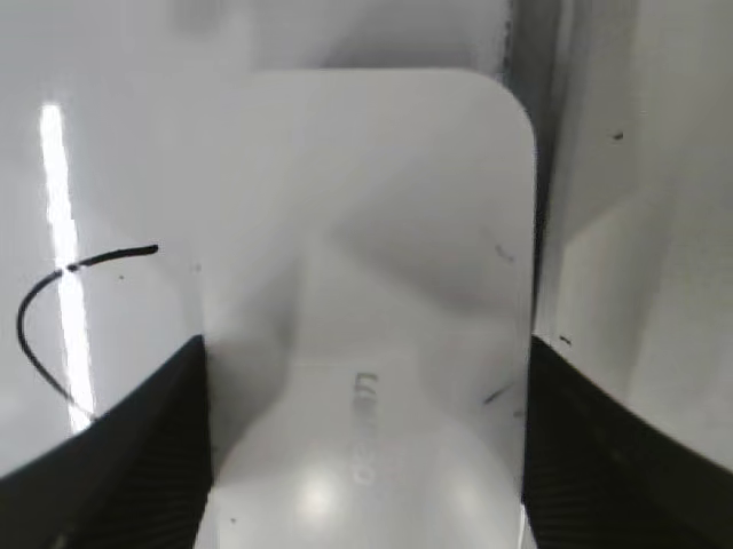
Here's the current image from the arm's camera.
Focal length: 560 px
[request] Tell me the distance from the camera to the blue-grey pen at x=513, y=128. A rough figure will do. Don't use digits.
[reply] Not in view.
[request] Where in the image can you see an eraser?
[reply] x=368, y=297
